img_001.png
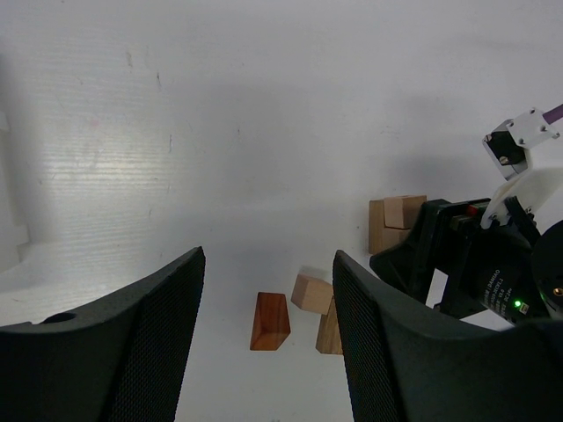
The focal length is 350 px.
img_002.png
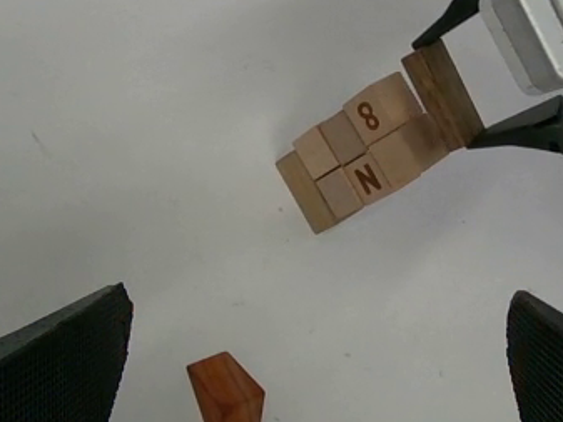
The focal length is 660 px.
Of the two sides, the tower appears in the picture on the right.
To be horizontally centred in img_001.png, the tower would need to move left.
